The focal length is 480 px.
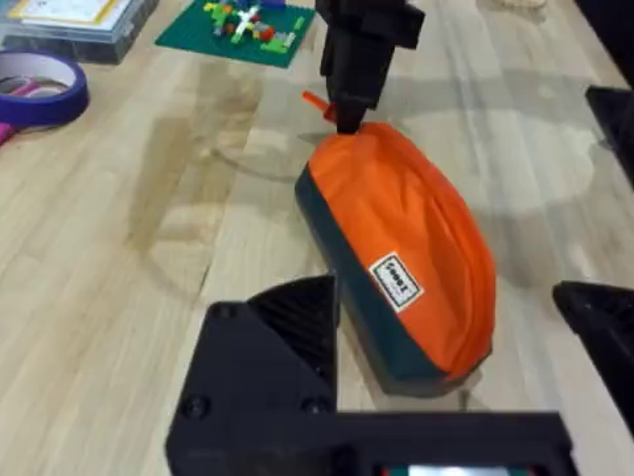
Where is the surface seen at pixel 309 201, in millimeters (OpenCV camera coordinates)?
(-5, -29, 382)

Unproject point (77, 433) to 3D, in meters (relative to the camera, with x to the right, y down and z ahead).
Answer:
(-0.152, 0.124, 0.313)

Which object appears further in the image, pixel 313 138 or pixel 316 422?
pixel 313 138

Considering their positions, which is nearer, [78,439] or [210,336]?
[210,336]

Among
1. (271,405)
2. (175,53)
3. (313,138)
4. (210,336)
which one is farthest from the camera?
(175,53)

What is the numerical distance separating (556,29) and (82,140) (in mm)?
521

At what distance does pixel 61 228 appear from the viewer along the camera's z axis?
0.387 meters

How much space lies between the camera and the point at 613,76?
20.17 inches

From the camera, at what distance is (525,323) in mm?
362

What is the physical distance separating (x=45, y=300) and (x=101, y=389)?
0.081 meters

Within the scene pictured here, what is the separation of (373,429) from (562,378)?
29.6 centimetres

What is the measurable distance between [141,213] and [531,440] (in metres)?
0.358

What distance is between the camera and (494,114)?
47.3cm

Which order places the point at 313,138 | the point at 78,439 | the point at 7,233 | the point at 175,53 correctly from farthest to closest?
the point at 175,53, the point at 313,138, the point at 7,233, the point at 78,439

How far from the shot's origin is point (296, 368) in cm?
13.4

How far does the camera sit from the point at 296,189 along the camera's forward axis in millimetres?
404

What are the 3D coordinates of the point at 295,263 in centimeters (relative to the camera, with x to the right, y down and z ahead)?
(-1.7, 2.0, 37.9)

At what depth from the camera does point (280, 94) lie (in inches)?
18.55

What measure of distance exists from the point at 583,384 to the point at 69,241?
1.314ft

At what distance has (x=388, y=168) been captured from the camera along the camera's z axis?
0.331m

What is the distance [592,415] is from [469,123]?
0.277 m

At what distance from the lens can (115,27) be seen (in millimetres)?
483

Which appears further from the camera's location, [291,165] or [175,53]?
[175,53]
